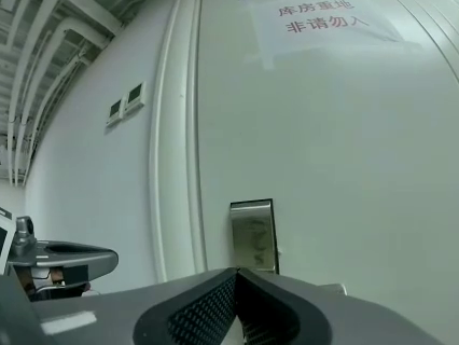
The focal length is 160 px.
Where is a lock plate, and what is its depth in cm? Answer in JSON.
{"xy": [253, 235], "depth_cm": 23.8}
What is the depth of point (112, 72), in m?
0.479
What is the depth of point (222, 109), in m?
0.277
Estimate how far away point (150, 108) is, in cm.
35.5
